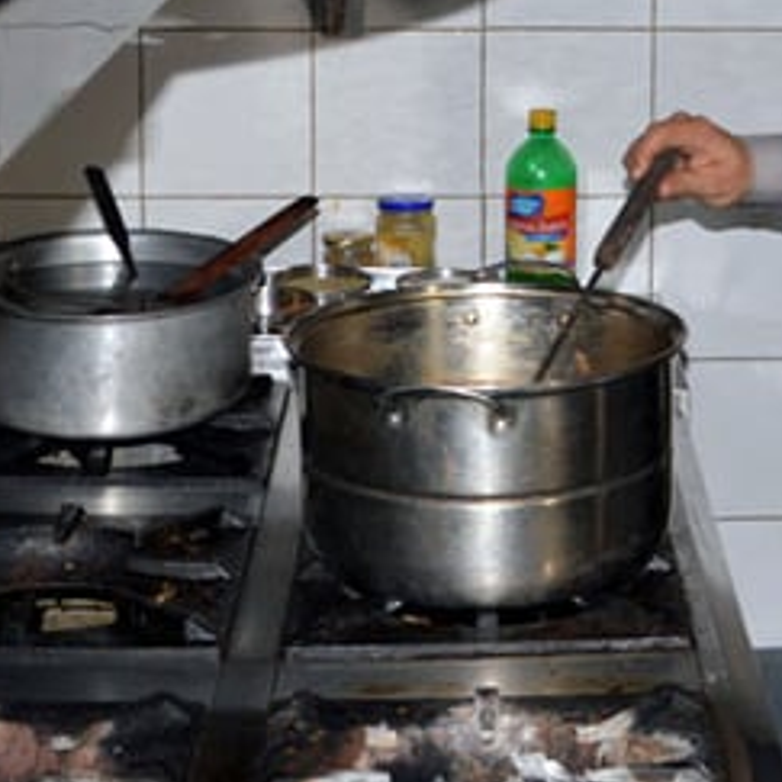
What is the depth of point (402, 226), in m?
2.81
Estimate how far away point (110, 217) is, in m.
2.40
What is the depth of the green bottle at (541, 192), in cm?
276.2
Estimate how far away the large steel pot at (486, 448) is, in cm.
182.2
